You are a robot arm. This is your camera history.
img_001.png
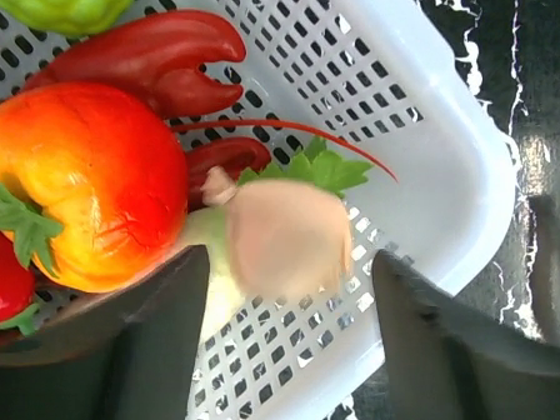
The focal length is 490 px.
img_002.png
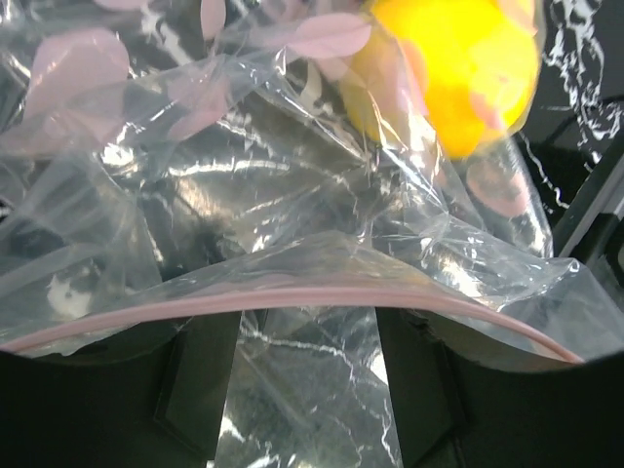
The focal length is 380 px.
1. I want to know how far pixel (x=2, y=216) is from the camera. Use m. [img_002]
approximately 0.134 metres
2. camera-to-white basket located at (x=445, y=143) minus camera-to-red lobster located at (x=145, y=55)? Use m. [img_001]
approximately -0.033 metres
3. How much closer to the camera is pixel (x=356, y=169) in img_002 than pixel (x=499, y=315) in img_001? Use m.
0.103 metres
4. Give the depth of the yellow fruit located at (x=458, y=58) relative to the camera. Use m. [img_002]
approximately 0.163 metres
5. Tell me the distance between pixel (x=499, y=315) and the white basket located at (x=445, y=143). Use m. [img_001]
approximately 0.165 metres
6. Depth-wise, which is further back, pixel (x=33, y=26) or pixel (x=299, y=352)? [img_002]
pixel (x=299, y=352)
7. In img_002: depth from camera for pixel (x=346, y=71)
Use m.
approximately 0.171 metres
